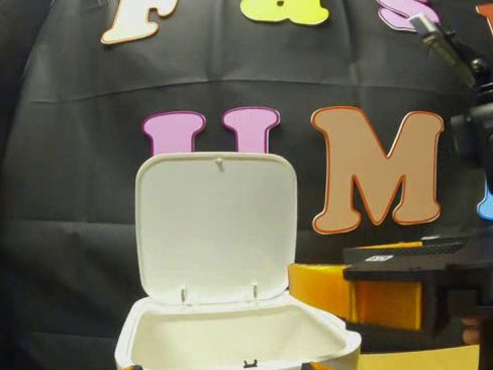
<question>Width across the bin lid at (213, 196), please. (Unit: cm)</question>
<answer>18.7 centimetres.</answer>
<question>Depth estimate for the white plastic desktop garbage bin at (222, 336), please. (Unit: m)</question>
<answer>0.375 metres.</answer>
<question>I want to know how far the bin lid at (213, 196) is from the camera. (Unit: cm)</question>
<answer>35.9 centimetres.</answer>
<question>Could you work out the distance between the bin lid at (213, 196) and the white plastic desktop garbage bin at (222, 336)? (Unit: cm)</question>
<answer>19.6 centimetres.</answer>
